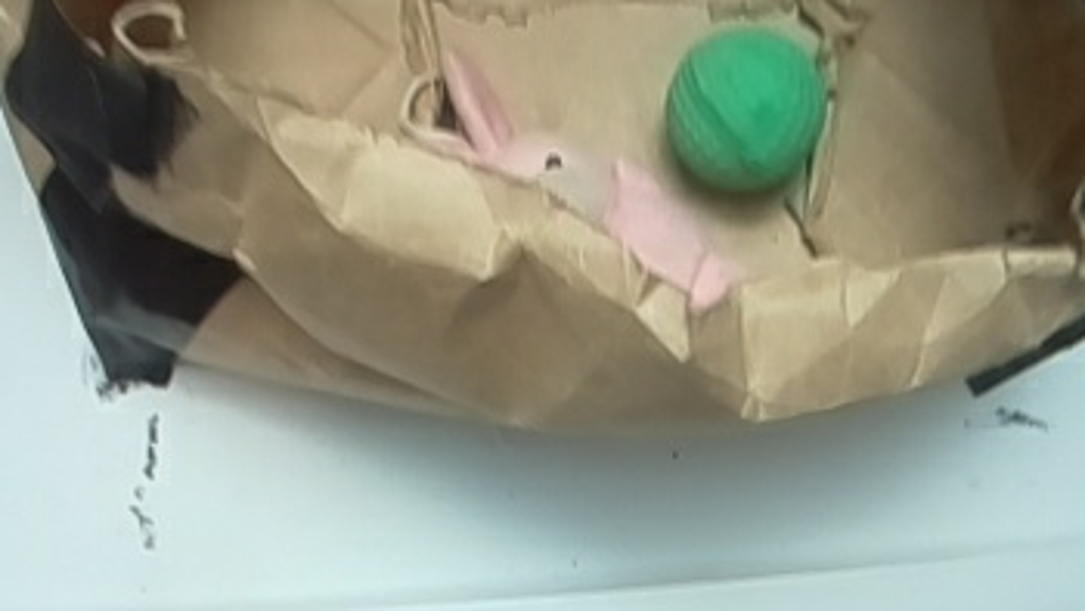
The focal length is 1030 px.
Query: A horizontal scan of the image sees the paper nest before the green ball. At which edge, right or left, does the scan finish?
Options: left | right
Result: right
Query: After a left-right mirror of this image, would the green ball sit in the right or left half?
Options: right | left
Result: left
